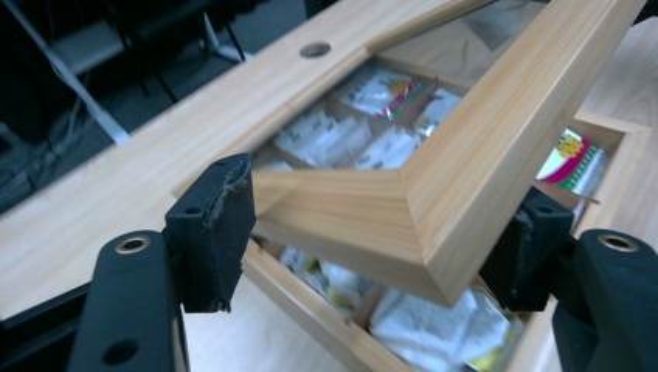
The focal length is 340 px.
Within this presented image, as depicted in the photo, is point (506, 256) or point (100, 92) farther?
point (100, 92)

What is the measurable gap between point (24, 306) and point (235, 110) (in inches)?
11.53

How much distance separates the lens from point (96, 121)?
1781 mm

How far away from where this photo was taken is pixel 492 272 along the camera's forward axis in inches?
3.48

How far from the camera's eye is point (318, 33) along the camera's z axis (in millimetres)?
553

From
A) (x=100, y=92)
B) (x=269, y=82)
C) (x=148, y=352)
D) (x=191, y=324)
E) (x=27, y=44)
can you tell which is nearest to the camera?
(x=148, y=352)

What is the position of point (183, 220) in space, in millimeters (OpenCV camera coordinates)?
(-32, 8, 73)

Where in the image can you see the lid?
(466, 140)

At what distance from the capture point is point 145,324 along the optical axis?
0.052 meters

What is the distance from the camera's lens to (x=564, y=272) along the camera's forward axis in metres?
0.072

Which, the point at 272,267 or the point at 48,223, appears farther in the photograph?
the point at 48,223

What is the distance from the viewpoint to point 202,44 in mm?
2207

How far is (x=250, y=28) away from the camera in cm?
230.2

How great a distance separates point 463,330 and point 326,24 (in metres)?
0.538

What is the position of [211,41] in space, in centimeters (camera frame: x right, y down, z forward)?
(-72.0, -89.3, 205.9)

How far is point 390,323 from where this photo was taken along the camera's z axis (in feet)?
0.557

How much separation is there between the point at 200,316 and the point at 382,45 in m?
0.291

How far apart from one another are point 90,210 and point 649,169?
53.7 centimetres
